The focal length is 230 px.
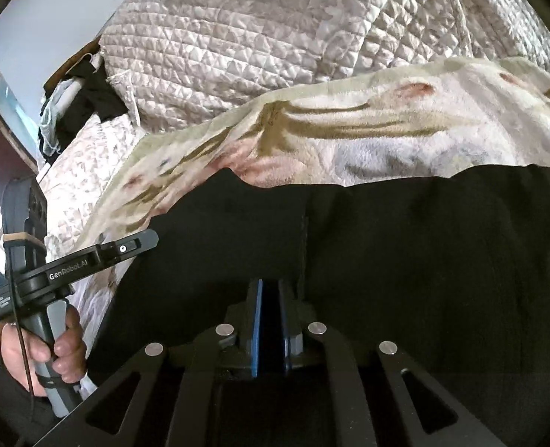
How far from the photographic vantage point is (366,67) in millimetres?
320

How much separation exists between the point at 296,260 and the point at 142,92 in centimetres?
57.1

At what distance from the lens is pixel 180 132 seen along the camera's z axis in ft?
1.50

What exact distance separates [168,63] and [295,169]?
0.44 m

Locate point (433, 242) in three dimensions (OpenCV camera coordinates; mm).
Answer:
(84, 10, 99)

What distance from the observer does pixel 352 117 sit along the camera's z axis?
9.08 inches

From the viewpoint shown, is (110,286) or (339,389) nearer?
(339,389)

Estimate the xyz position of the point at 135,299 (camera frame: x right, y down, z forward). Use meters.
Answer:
(-0.129, 0.071, 0.175)

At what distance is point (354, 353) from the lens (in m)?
0.07

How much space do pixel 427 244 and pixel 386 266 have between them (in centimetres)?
2.6

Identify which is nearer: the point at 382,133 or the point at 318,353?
the point at 318,353

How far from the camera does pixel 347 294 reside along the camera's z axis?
10.8cm

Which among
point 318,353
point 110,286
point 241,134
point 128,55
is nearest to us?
point 318,353

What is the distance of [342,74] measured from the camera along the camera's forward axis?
13.43 inches

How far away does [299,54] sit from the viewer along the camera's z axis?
0.33 metres

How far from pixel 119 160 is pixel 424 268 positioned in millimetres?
611

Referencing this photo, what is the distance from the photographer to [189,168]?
1.042 ft

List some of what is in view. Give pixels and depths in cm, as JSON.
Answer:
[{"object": "floral blanket", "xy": [344, 126], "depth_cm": 22.4}]
